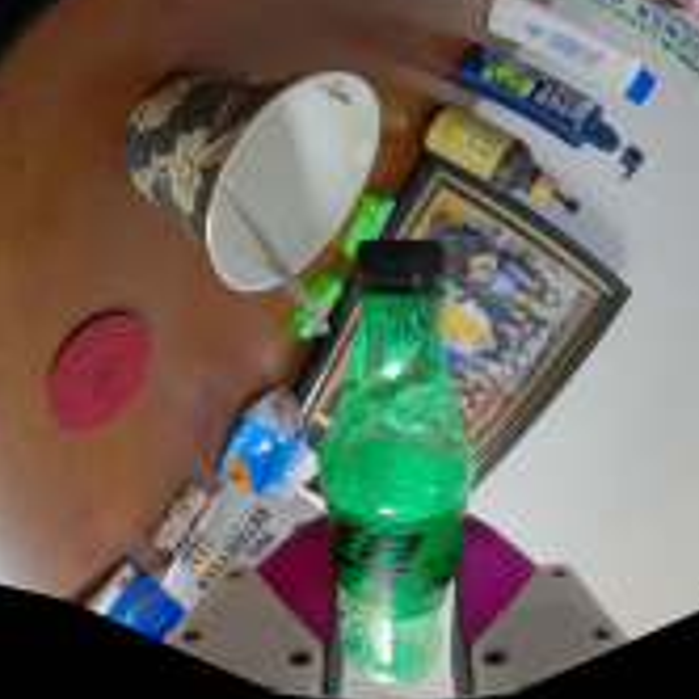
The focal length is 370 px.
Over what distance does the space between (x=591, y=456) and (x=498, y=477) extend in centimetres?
18.7

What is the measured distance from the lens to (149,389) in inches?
10.36

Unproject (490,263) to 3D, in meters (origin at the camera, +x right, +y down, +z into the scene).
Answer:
(0.191, -0.122, 0.474)

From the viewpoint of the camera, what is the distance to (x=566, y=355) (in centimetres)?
47.6

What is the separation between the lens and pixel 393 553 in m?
0.101

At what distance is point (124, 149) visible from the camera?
0.420 ft

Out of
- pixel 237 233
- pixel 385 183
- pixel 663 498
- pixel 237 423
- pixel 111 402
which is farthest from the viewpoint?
pixel 663 498

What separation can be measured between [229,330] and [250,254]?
198mm

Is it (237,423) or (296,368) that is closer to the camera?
(237,423)

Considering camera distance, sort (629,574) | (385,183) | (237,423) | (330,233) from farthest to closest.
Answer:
(629,574) → (237,423) → (385,183) → (330,233)

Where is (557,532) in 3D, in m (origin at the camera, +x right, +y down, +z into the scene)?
(0.432, 0.386, 0.616)

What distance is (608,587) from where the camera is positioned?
0.596 m

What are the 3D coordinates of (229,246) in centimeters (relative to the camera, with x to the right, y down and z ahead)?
(-4.7, -4.0, 13.2)

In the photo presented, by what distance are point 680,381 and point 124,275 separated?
75.4 centimetres

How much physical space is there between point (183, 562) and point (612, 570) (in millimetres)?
908

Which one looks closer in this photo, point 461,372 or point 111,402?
point 111,402

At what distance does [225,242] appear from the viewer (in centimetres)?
13.0

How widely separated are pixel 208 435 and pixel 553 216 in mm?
574

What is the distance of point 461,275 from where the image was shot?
0.490 meters

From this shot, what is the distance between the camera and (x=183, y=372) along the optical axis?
29.7 cm

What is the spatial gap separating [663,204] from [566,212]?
182mm

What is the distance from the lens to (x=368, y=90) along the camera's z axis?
0.115 m

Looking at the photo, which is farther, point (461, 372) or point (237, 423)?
point (461, 372)
